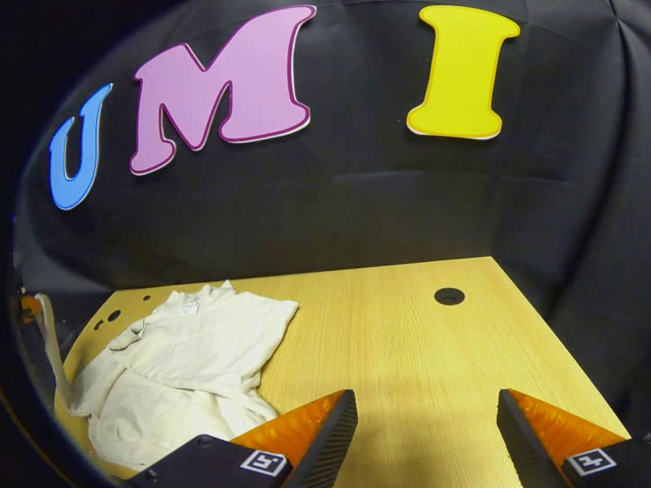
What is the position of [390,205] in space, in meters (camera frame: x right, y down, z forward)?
(0.119, -0.084, 0.516)

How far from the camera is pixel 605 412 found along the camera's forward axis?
0.144 metres

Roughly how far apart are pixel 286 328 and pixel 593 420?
19.21 inches

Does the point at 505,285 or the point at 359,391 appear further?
the point at 505,285

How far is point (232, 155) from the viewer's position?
1.525 feet

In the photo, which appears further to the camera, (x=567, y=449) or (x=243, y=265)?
(x=243, y=265)

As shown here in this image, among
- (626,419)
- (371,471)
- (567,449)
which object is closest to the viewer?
(567,449)

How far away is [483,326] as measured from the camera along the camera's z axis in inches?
14.59

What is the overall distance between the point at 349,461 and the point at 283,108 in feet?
1.816

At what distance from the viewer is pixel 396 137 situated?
0.442 meters

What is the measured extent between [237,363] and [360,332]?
0.203m

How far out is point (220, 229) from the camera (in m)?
0.558

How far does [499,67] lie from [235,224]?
23.65 inches

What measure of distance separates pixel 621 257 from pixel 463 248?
379 millimetres

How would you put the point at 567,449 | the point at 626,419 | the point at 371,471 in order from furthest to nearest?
1. the point at 626,419
2. the point at 371,471
3. the point at 567,449

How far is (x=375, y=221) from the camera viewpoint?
21.17 inches

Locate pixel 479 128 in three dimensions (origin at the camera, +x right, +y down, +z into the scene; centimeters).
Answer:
(25.4, -24.9, 41.3)

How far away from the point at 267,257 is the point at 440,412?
0.468m

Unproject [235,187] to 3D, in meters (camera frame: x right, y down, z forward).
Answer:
(-0.176, -0.121, 0.503)

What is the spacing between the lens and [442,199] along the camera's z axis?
0.501 metres

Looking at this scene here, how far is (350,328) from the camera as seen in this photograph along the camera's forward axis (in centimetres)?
43.2

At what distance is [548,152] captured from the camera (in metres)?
0.411

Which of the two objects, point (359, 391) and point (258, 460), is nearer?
point (258, 460)
